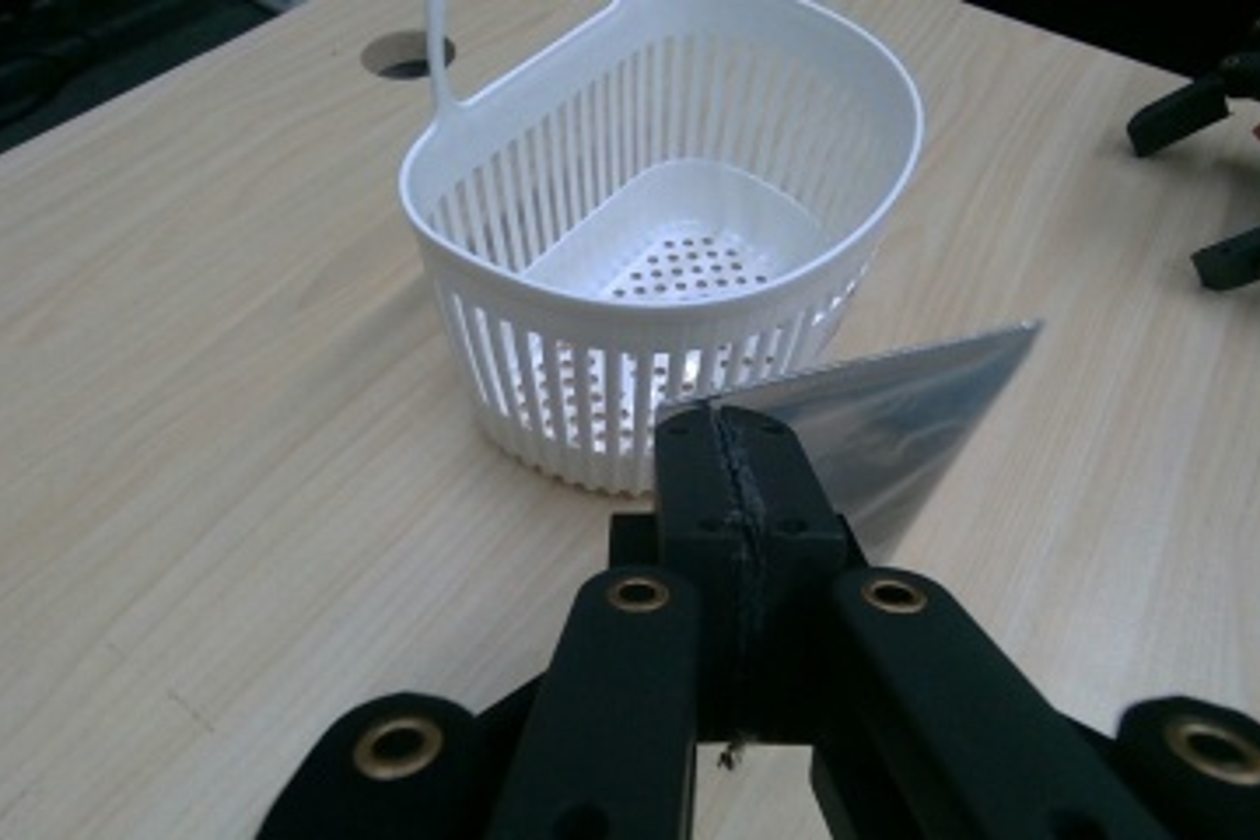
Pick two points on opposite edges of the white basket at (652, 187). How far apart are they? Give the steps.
Actual size ≈ 11.2 cm
Opposite edges: (421, 246), (873, 246)
Apparent size = 873 − 421 = 452 px
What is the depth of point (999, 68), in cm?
42.4
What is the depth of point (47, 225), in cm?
32.0
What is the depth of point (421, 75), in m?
0.41
